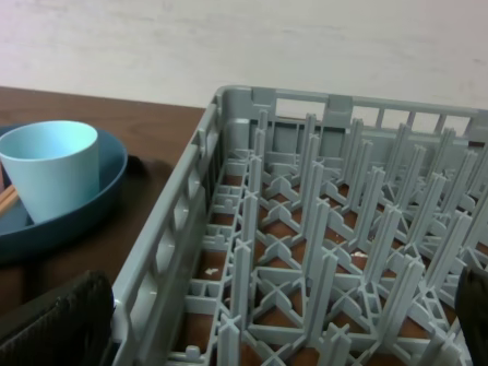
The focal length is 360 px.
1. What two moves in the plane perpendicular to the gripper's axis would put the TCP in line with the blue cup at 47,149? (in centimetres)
21.1 cm left, 4.7 cm down
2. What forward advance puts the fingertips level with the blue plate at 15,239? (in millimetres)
145 mm
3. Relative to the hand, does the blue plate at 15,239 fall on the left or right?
left
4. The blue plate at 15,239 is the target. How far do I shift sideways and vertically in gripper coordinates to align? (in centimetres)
19.8 cm left, 8.8 cm down
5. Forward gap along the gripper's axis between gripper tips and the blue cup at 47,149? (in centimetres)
22.7 cm
